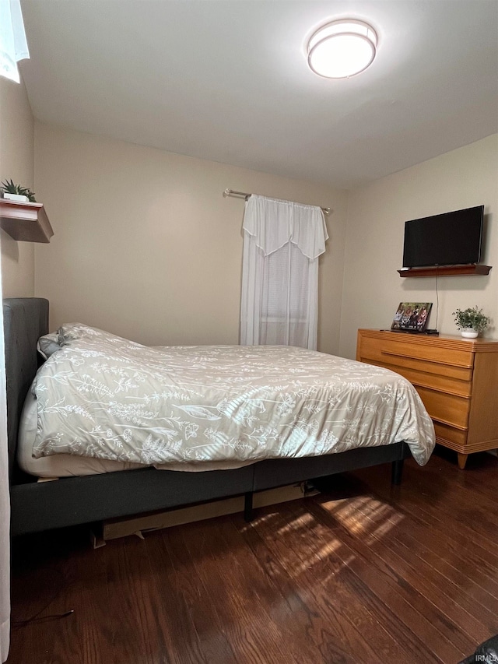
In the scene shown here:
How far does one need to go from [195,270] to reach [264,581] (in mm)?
2753

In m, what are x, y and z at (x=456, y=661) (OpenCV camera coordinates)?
(0.65, 1.03, 1.08)

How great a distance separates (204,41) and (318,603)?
2.70m

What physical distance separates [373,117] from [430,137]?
2.05 feet

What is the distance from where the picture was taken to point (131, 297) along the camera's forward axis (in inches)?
128

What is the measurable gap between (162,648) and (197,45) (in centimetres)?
271

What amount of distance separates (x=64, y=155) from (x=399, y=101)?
2649 millimetres

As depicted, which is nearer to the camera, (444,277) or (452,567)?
(452,567)

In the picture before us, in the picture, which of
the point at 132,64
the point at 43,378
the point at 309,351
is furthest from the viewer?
the point at 309,351

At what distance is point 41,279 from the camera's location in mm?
2932

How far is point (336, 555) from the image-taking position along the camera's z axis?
1.53 meters

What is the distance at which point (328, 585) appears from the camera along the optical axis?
1.36 m

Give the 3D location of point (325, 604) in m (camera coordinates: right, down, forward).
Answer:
(0.28, 1.01, 1.28)

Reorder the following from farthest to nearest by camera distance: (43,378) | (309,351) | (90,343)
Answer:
(309,351) > (90,343) > (43,378)

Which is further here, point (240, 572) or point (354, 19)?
point (354, 19)

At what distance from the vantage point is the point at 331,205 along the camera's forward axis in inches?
163

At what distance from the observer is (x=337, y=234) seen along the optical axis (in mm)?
4215

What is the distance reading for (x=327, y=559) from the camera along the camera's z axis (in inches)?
59.3

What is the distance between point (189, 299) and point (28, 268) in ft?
4.61

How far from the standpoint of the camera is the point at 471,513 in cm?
190

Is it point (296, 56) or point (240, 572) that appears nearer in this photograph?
point (240, 572)

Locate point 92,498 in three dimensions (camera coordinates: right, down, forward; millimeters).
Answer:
(-619, 658, 1365)

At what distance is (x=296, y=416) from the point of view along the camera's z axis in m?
1.68
